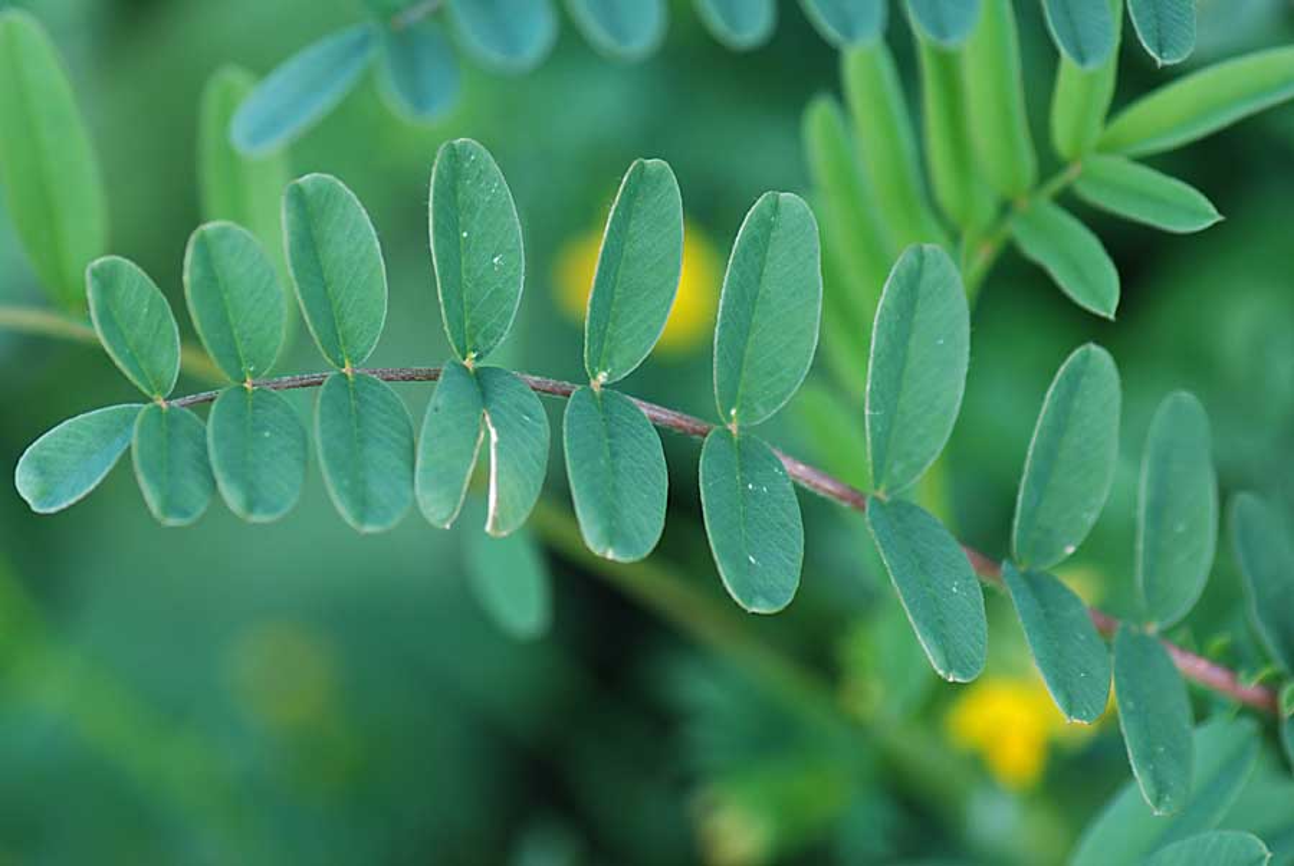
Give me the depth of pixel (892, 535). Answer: 5.2 inches
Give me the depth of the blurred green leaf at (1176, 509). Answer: 5.6 inches
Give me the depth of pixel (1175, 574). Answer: 5.6 inches
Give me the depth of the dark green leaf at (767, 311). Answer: 5.2 inches
